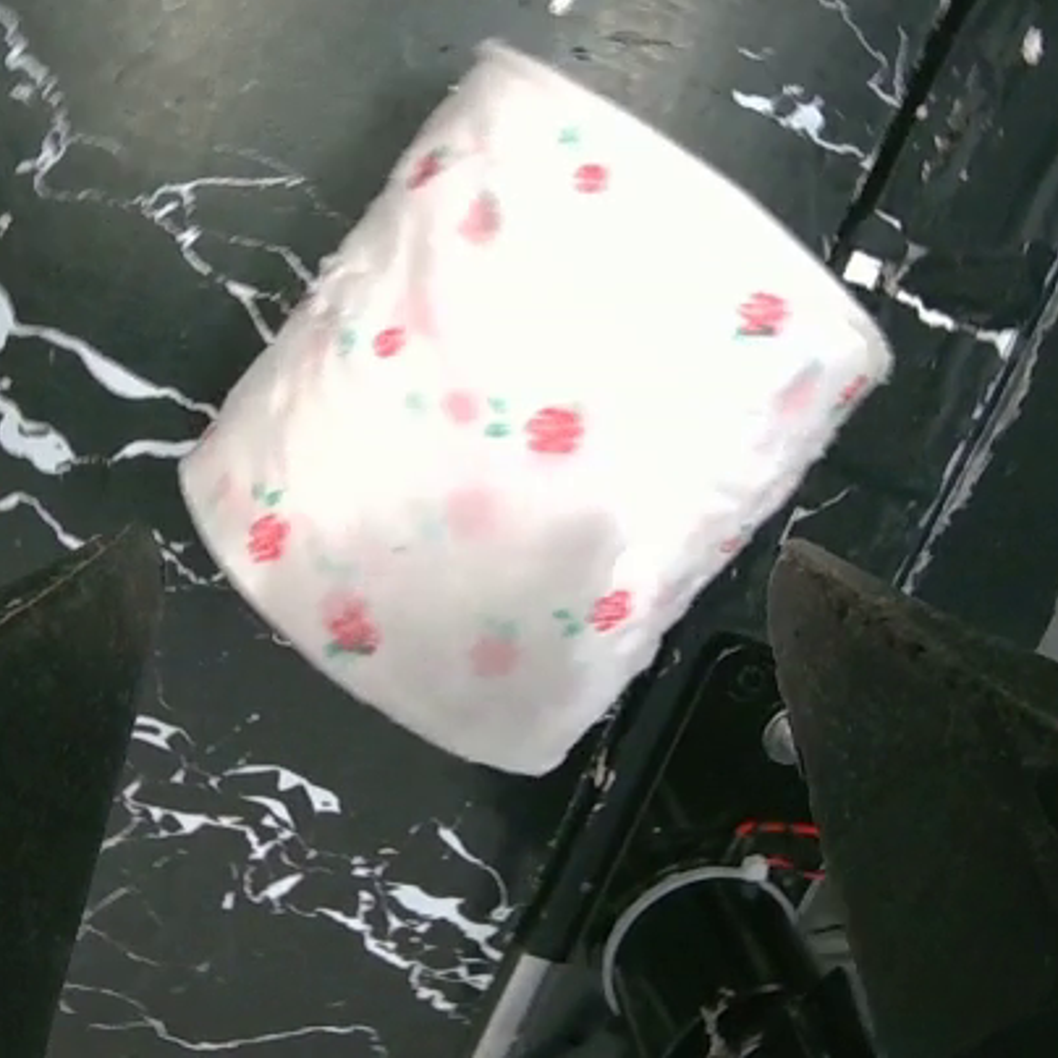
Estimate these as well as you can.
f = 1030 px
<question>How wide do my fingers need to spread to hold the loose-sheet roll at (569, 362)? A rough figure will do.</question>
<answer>10 centimetres</answer>
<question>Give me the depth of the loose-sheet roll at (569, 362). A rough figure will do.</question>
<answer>18 centimetres</answer>
